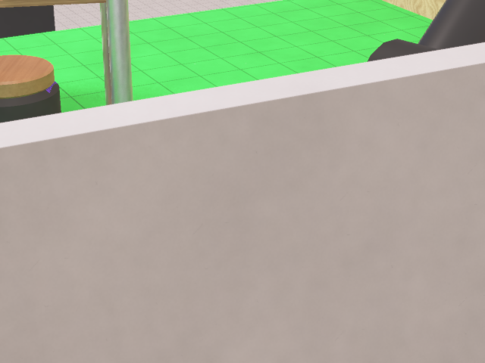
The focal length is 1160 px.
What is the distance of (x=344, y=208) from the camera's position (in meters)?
0.390

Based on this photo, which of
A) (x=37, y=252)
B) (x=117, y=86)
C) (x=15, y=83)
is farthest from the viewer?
(x=15, y=83)

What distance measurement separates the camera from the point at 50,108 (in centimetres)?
98.5

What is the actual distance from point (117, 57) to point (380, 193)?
0.515 metres

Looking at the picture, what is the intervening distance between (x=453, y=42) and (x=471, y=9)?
0.104 feet

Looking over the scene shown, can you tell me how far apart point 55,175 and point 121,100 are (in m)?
0.561

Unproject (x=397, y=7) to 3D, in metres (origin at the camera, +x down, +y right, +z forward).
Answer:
(-0.239, 0.213, 1.595)

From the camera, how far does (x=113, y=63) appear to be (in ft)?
2.898

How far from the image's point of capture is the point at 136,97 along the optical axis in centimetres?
125.4

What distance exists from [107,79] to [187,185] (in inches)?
31.67

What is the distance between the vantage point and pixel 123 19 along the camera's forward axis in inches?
34.24

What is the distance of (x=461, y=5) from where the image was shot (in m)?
0.752

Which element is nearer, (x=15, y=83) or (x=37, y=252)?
(x=37, y=252)

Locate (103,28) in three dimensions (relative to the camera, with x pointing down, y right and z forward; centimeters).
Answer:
(-14.9, -13.5, 112.8)

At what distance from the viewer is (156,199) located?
0.355 metres

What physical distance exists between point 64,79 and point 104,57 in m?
0.186

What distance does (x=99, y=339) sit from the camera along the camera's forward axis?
36.4 centimetres

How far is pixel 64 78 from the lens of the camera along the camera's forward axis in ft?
4.326

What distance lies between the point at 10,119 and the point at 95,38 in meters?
0.519

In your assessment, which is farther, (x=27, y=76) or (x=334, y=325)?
(x=27, y=76)

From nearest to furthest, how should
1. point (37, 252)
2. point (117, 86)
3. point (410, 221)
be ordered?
1. point (37, 252)
2. point (410, 221)
3. point (117, 86)

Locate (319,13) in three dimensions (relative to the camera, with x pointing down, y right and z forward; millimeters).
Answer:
(-229, 104, 1573)
